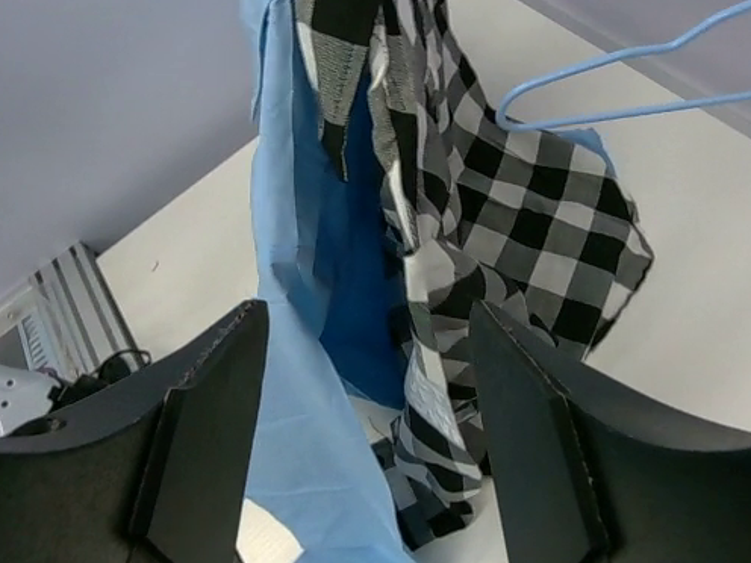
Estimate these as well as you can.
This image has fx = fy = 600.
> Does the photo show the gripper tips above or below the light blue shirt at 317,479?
above
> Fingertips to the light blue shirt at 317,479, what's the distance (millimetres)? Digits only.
352
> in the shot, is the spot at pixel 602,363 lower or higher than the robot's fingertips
lower
